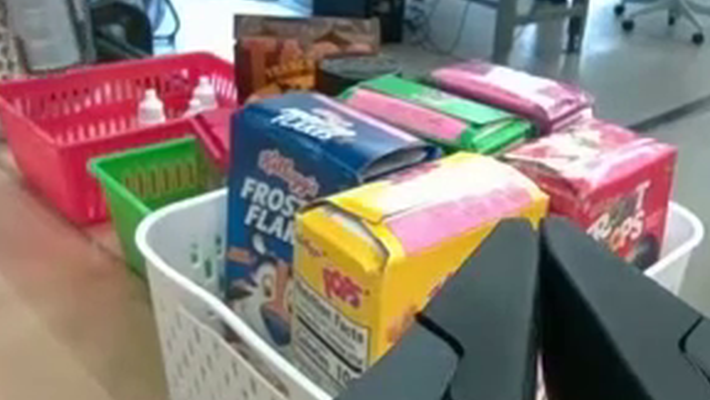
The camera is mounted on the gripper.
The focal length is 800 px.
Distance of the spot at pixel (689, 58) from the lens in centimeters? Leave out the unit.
286.2
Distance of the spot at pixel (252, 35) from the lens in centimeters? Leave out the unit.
43.8
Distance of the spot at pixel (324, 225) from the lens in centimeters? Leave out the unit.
23.1
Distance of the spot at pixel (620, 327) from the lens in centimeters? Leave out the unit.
7.2
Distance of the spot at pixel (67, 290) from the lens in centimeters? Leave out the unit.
42.2
